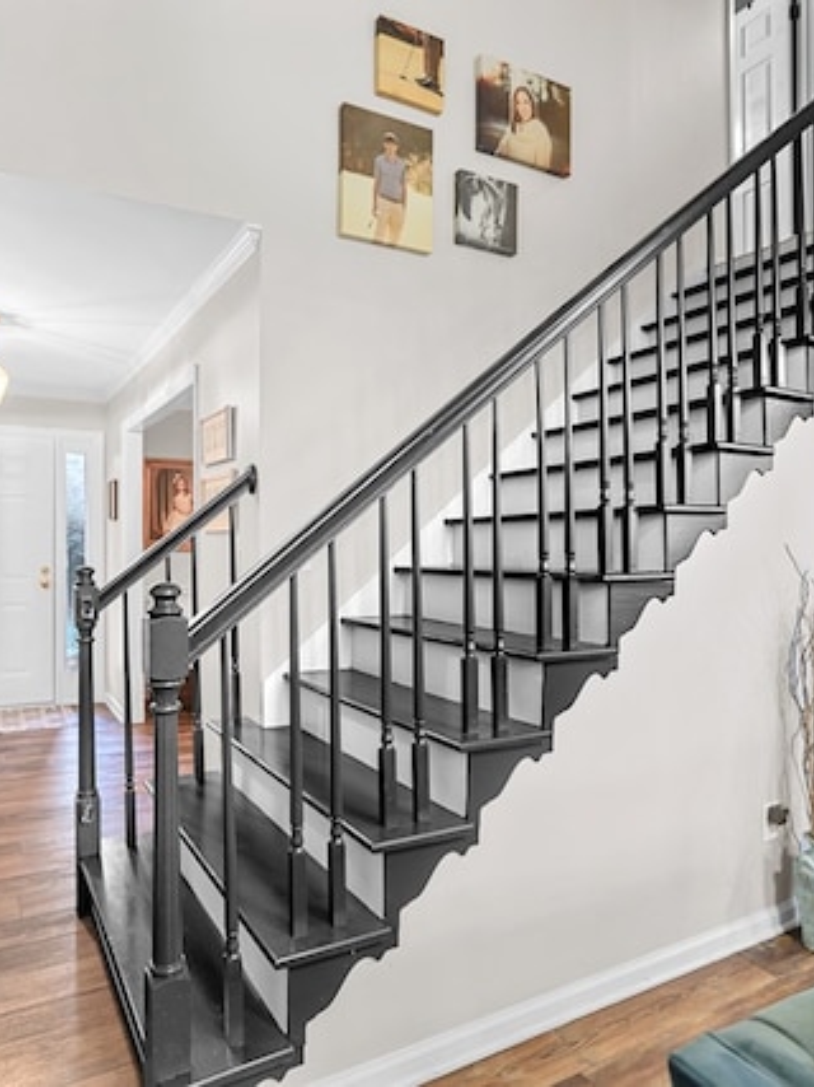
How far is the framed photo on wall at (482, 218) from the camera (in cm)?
298.8
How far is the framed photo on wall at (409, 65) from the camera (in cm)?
281.4
